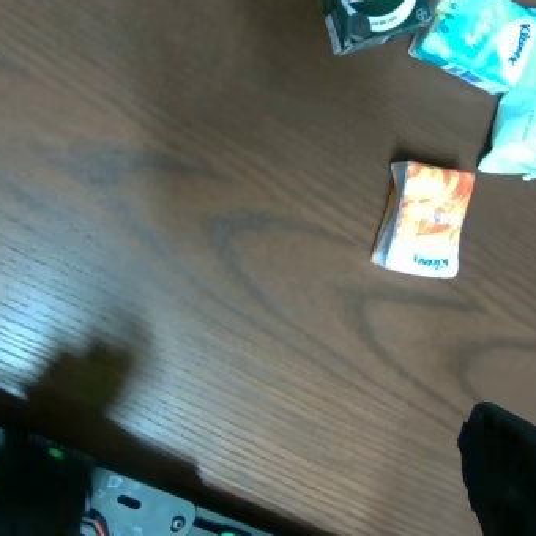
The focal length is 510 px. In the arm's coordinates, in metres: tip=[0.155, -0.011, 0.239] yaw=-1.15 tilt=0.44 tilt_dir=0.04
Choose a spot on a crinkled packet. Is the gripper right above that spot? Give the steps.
Crinkled packet: pixel (432, 191)
Spot straight below the gripper: (143, 284)
Gap right in the picture ≈ 0.187 m
Gap up in the picture ≈ 0.064 m
Picture right, in the arm's axes = (cos(yaw), sin(yaw)) = (cos(-1.15), sin(-1.15)) = (0.408, -0.913)
Picture up, in the arm's axes = (-sin(yaw), cos(yaw)) = (0.913, 0.408)
Move = gap right * picture right + gap up * picture up = 0.187 * (0.408, -0.913) + 0.064 * (0.913, 0.408) = (0.135, -0.145) m
New position = tip + move = (0.155, -0.011) + (0.135, -0.145) = (0.290, -0.156) m
Length of the move = sqrt(0.135^2 + (-0.145)^2) = 0.198 m
Lined up (within 0.02 m)? 0.198 >= 0.02, so no
